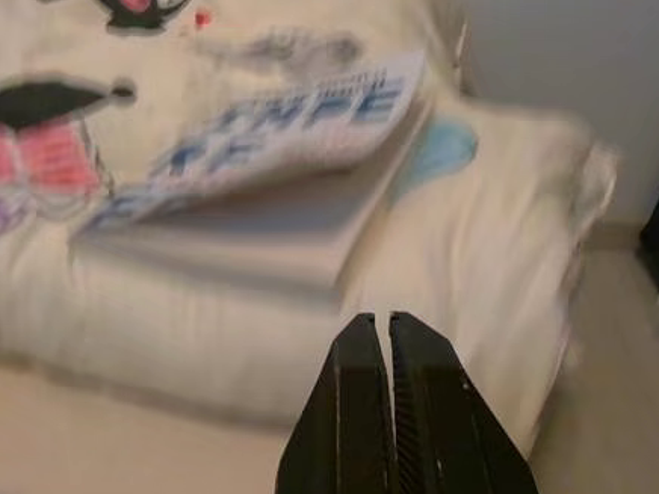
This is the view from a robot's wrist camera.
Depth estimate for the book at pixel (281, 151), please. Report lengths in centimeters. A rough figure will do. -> 34 cm
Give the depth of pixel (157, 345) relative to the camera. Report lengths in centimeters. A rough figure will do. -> 30 cm
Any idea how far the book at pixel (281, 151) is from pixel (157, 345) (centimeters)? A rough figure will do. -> 12 cm
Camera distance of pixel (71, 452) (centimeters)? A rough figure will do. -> 30 cm
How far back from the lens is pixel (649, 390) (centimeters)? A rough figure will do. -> 92 cm
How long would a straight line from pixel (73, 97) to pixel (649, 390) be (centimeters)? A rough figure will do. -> 89 cm
